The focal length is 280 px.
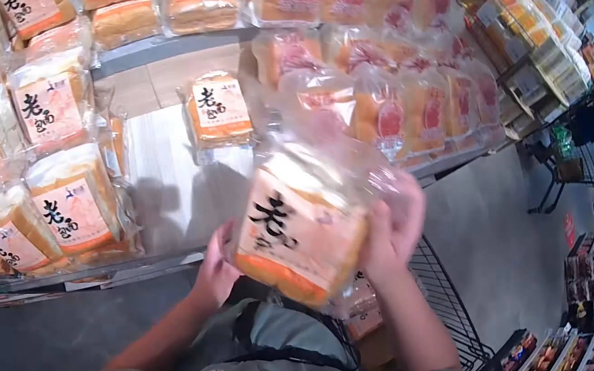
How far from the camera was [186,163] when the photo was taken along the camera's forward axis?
2.254ft

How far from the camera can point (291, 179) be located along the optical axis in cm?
30.0

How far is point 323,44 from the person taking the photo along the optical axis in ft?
1.89

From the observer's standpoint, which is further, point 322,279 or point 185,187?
point 185,187

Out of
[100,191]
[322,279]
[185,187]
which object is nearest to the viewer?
[322,279]

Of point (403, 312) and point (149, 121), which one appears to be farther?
point (149, 121)

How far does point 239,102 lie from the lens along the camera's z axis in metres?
0.67

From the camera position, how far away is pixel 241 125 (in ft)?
2.19

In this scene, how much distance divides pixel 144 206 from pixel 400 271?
23.60 inches

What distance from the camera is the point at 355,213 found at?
0.27 metres

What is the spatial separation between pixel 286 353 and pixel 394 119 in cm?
46.4

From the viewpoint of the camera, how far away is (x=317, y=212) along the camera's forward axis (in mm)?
264

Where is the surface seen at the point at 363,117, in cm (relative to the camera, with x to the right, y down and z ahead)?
(13.3, -13.3, 53.1)

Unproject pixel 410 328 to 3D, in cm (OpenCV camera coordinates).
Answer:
(15.7, 18.6, 31.7)

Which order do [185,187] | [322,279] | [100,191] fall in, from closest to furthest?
[322,279] → [100,191] → [185,187]

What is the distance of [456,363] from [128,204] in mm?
740

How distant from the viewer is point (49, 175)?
387 millimetres

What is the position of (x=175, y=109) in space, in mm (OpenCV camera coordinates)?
(-340, -220, 723)

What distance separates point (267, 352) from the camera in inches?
13.54

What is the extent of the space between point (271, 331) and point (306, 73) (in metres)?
0.46

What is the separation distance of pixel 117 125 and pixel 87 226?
30.7cm

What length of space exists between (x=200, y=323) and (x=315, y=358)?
0.599 ft
